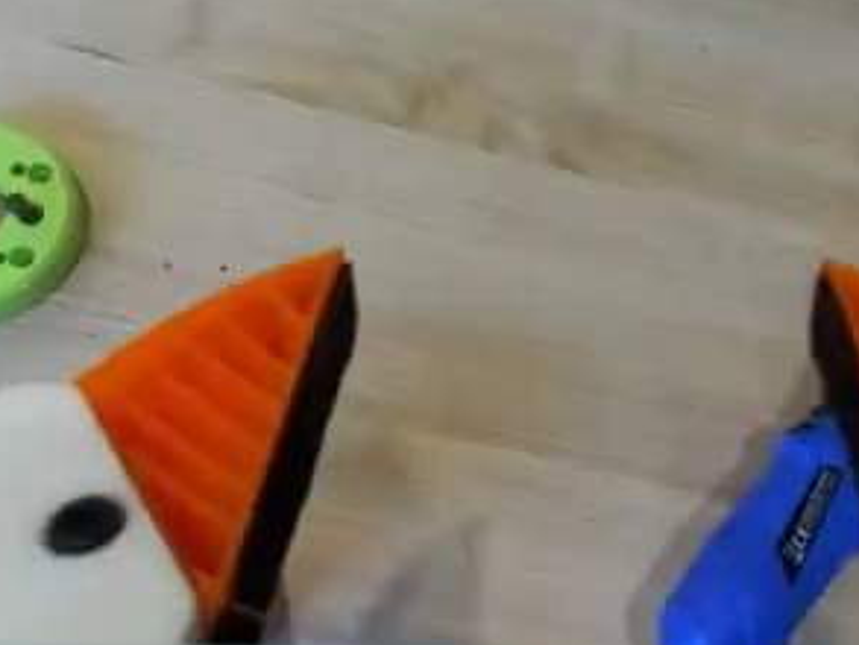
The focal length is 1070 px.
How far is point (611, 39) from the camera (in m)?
0.542
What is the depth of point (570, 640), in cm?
42.2
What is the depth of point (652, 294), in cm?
48.8
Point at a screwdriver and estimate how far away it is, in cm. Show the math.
Location: (793, 535)
Endpoints: (705, 546), (805, 618)
Span in pixels = sqrt((805 - 705)^2 + (618 - 546)^2) = 123 px
Real span ≈ 4.5 cm
Distance from the camera = focal length * real span / span in pixels = 1070 * 4.5 / 123 = 39.1 cm
